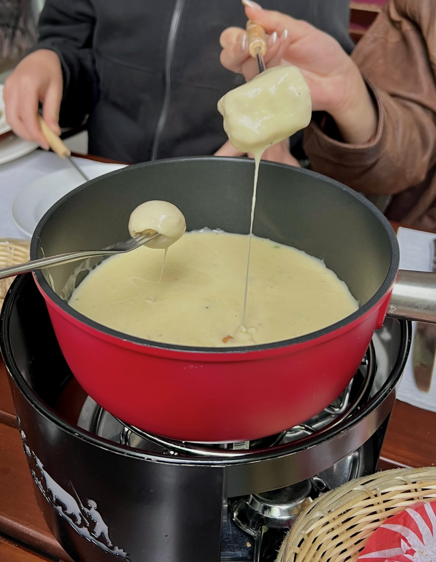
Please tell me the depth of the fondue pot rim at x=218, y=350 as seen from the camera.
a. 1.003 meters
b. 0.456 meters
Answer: b
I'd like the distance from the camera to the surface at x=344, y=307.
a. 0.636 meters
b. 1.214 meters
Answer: a
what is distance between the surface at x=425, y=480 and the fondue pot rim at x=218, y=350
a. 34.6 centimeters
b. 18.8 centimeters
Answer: b
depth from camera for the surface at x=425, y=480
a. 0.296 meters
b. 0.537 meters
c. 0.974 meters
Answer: b
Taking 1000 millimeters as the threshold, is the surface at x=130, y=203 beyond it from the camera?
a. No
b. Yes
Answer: a
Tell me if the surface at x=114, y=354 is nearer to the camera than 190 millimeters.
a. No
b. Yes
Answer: a
